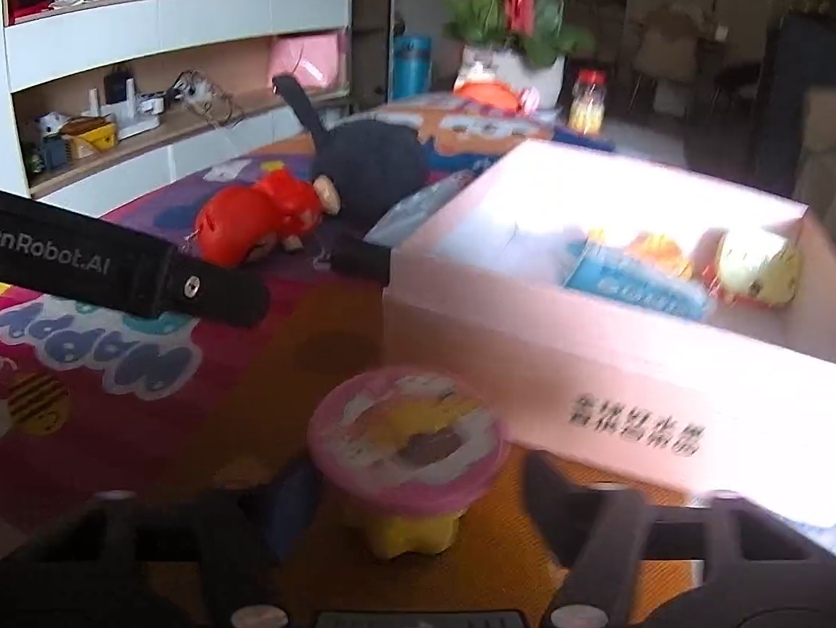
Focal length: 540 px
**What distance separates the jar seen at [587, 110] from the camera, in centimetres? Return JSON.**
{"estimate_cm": 117.4}

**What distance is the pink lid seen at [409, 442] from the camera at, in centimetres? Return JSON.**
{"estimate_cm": 13.2}

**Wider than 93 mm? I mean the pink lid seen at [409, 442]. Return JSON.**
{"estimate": false}

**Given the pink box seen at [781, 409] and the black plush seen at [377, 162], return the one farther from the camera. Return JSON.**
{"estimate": "black plush"}

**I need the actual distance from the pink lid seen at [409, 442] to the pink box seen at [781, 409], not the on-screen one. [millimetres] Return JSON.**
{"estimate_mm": 122}

